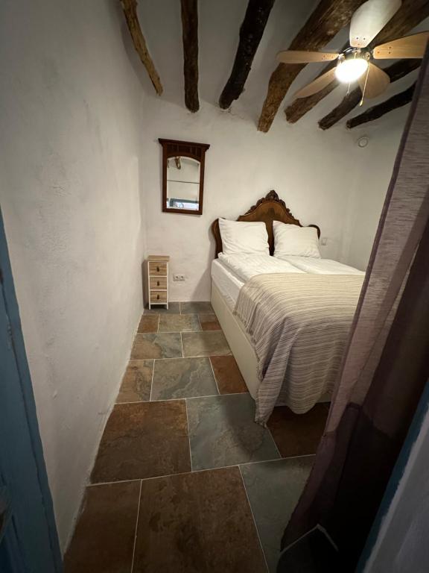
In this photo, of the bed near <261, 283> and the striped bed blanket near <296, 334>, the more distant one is the bed.
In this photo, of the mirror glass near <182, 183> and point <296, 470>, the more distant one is the mirror glass near <182, 183>.
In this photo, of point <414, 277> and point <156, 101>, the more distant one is point <156, 101>.
